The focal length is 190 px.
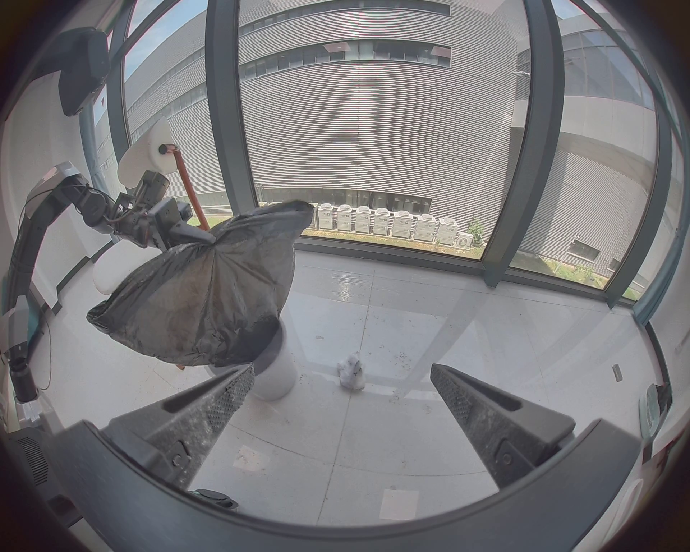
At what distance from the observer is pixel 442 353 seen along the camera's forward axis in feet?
2.014

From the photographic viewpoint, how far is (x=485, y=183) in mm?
707

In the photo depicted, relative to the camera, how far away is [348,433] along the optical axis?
43.6 cm
